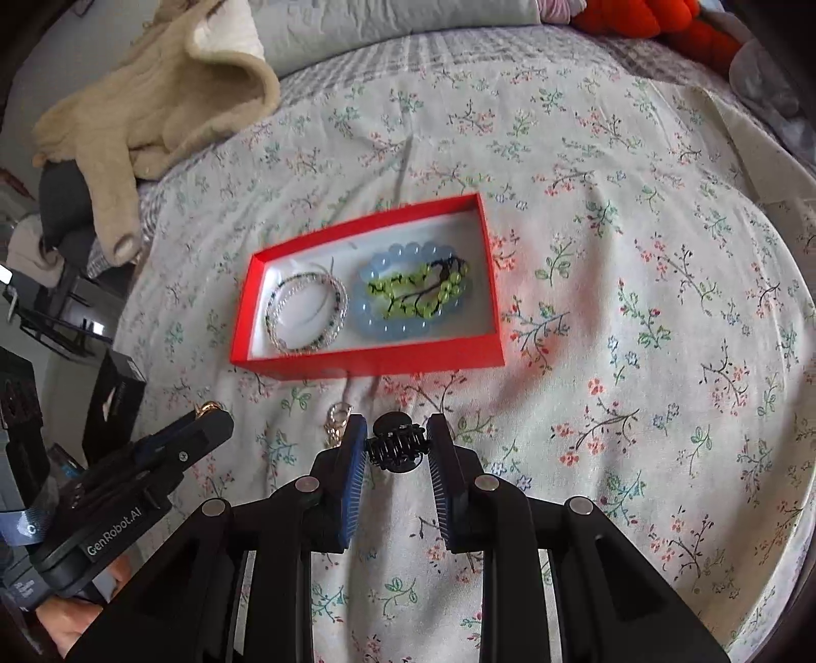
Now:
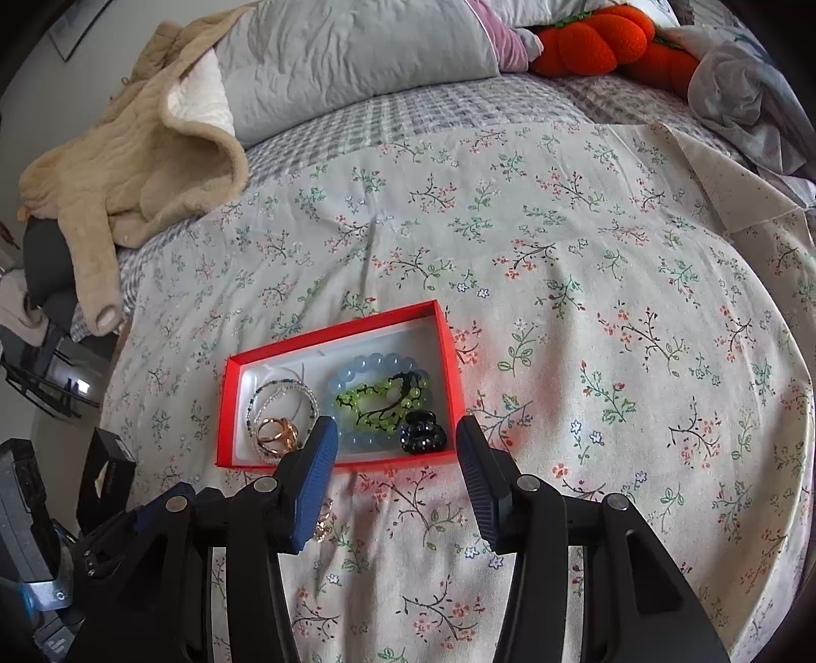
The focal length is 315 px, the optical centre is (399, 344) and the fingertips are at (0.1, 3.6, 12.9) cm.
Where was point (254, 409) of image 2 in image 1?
[275, 303]
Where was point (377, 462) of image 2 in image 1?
[412, 344]
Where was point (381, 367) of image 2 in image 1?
[418, 257]
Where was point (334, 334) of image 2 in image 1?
[368, 225]
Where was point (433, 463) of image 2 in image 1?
[464, 366]
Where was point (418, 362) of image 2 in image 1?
[458, 252]
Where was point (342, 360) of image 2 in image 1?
[376, 251]
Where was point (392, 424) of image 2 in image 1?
[430, 308]
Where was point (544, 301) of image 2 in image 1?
[583, 220]
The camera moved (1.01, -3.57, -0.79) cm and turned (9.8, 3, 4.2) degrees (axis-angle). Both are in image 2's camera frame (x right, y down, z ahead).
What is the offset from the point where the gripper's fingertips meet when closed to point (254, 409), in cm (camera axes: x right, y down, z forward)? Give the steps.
Same point in image 1: (275, 303)
Lens distortion: too large to triangulate
Depth ≈ 23.0 cm
Right of the camera ≈ -11.6 cm
Down from the camera ≈ 5.2 cm
Offset = (right, down, depth) - fingertips = (-11.6, 5.2, 23.0) - (0.1, 3.6, 12.9) = (-11.7, 1.6, 10.1) cm
Between the fingers? no
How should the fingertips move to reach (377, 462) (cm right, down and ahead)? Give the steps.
Same point in image 1: (412, 344)
Lens distortion: too large to triangulate
Depth ≈ 15.8 cm
Right of the camera ≈ -1.1 cm
Down from the camera ≈ 6.2 cm
Offset = (right, down, depth) - fingertips = (-1.1, 6.2, 15.8) - (0.1, 3.6, 12.9) = (-1.2, 2.6, 2.9) cm
Between the fingers? no
